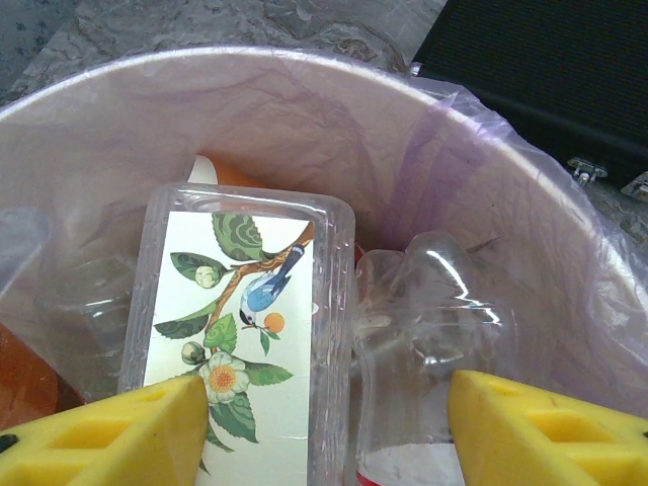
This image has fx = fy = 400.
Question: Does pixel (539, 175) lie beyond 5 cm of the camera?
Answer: yes

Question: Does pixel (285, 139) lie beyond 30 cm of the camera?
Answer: no

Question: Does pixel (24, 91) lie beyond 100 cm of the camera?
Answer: no

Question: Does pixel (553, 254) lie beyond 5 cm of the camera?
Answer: yes

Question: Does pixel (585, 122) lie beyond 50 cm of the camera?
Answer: no

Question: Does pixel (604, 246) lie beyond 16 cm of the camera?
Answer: no

